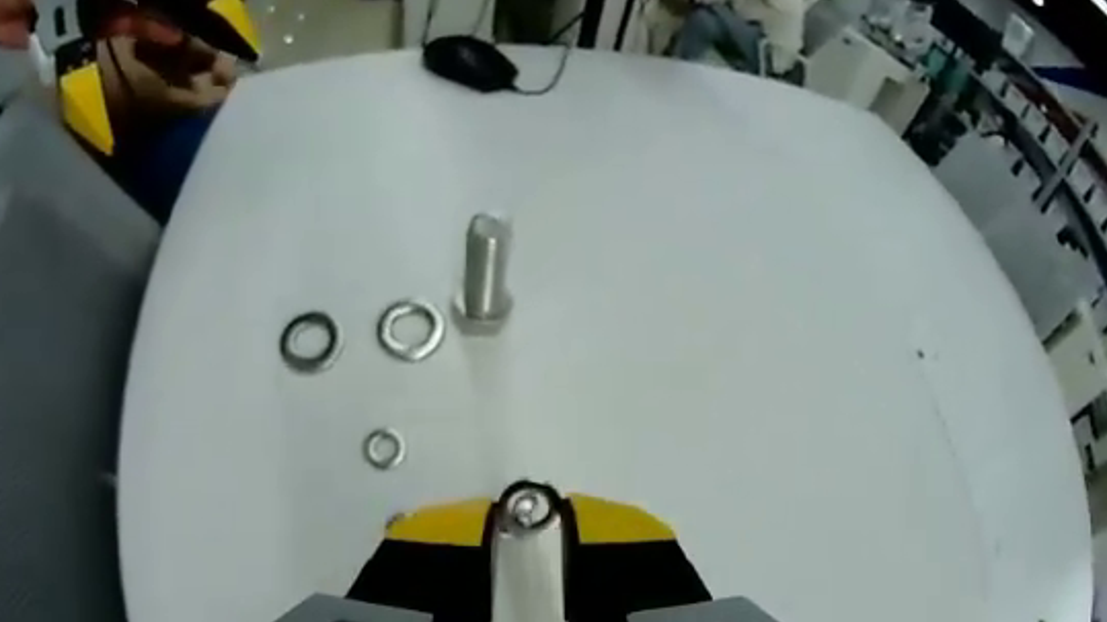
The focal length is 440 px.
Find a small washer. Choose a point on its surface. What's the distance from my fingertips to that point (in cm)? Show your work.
Where the fingertips would meet: pixel (528, 505), depth ≈ 12.5 cm
Small washer: pixel (409, 308), depth ≈ 23.3 cm
Forward = object depth - fingertip depth = 23.3 - 12.5 = 10.8 cm
Right of the fingertips ≈ -6.2 cm
Down from the fingertips ≈ -6.1 cm
Straight-line distance = √(forward² + right² + down²) = √(10.8² + (-6.2)² + (-6.1)²) = 13.9 cm
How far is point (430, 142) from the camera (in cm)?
32.4
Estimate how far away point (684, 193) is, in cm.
32.4
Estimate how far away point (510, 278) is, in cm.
25.4
